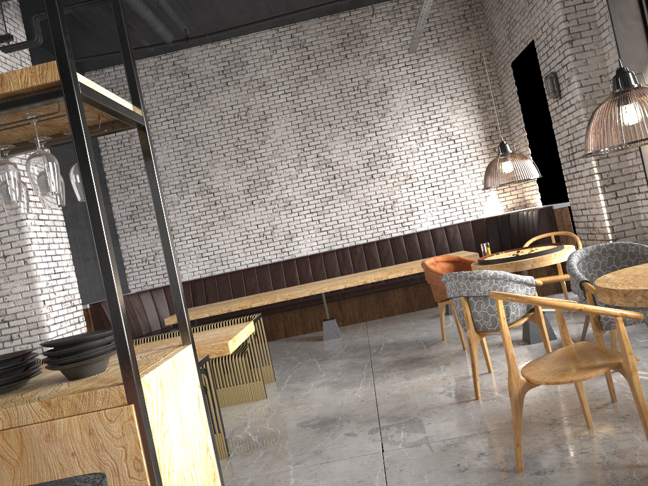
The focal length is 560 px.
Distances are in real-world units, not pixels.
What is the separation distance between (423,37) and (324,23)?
1.67 m

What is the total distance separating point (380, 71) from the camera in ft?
30.8

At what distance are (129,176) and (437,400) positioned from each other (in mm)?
7212

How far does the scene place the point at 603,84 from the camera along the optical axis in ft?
18.6

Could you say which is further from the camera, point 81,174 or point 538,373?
point 538,373

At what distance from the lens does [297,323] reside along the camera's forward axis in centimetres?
845

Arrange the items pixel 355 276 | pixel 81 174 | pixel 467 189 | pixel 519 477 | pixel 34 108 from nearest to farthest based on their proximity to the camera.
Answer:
pixel 81 174
pixel 34 108
pixel 519 477
pixel 355 276
pixel 467 189

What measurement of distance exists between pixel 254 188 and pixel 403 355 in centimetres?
468

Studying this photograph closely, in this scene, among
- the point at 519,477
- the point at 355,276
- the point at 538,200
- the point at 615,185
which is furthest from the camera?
the point at 538,200

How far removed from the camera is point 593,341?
4801 mm

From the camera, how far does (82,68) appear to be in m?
9.41

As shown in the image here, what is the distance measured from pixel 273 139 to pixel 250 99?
2.58ft

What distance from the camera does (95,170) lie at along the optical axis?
1.70 metres

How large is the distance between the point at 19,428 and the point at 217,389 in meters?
3.66

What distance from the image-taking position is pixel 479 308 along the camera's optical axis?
3981 millimetres

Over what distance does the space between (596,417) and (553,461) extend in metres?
0.59

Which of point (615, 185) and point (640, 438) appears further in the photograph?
point (615, 185)

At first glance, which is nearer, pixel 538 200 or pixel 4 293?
pixel 4 293

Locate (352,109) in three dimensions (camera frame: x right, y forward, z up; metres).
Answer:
(0.48, 9.39, 2.05)

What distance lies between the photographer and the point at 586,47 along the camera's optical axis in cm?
568

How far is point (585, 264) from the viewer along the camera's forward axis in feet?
12.6

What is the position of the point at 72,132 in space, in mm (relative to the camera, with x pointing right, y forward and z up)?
(-753, 1680, 296)

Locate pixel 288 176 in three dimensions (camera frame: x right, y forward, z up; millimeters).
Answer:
(-592, 9452, 931)
